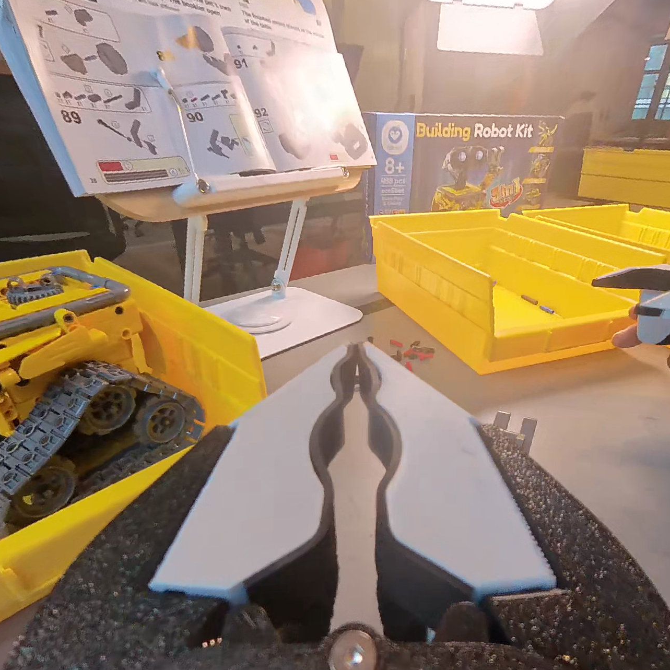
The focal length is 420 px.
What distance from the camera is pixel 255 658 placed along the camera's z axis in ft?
0.156

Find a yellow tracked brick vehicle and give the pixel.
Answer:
(43,377)

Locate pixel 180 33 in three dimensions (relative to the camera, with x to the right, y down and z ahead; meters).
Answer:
(-0.122, -0.239, 0.390)

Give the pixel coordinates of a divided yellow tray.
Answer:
(434, 269)

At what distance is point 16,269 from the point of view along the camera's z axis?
1.324ft

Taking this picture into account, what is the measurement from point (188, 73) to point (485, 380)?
368mm

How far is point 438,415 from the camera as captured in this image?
96 mm

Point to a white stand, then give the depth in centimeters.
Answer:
(291,245), 55.4 centimeters

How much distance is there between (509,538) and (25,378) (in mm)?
251

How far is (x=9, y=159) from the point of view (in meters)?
1.870

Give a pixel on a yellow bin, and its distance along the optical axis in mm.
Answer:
[200, 356], 301 mm

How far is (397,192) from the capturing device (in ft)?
2.342

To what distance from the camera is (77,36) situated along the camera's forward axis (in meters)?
0.333

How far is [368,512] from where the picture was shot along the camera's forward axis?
0.256m

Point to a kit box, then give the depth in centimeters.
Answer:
(466,161), 71.1 centimeters

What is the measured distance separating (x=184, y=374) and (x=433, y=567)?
294mm

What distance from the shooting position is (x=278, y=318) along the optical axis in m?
0.522

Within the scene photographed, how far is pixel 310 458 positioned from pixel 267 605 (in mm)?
29

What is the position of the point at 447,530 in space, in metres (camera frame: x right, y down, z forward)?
(0.020, 0.034, 0.067)
